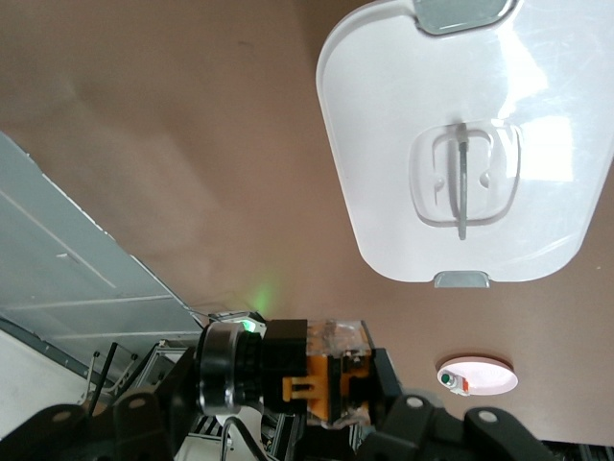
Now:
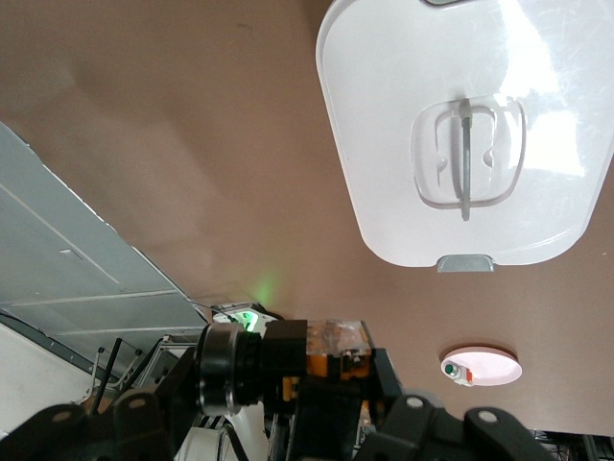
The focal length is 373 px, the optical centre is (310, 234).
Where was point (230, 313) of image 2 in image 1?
[228, 321]
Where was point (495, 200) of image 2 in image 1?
[491, 219]
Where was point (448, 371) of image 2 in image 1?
[444, 380]
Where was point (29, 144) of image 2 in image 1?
[28, 154]
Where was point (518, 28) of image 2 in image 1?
[513, 58]
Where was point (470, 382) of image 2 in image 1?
[466, 392]
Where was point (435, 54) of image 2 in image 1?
[432, 80]
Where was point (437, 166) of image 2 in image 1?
[435, 186]
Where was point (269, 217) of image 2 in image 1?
[267, 228]
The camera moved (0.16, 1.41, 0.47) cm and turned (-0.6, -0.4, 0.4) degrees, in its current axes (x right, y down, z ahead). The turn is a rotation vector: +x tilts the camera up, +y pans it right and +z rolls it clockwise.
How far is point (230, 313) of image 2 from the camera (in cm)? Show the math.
Same point in image 1: (228, 321)
Lens distortion: small
Corrected for the turn = (228, 321) rotated by (0.6, 0.4, -0.4) degrees = (232, 317)
Disparity in y = 317 - 313 = 4 px, too small to triangulate
Depth ~ 98.7 cm
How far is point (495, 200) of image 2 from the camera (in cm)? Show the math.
Same point in image 1: (491, 219)
Lens distortion: small
Corrected for the turn = (491, 219) rotated by (0.6, 0.4, -0.4) degrees = (494, 214)
Disparity in y = 214 - 200 = 14 px
Pixels from centre = 214 - 234 = -20 px
Depth = (focal length * move down - pixels from centre * move ahead) / disparity = (373 * 1.41 - (-20) * 0.47) / 14 = (525.93 - (-9.4)) / 14 = 535.33 / 14 = 38.2 cm
